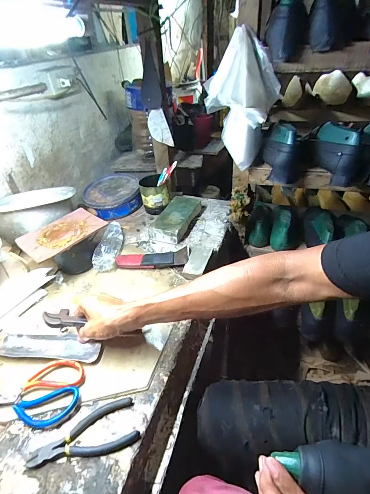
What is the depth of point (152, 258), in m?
0.691
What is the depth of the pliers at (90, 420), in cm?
41.8
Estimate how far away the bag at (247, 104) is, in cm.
63.4
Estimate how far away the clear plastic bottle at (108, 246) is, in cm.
75.6
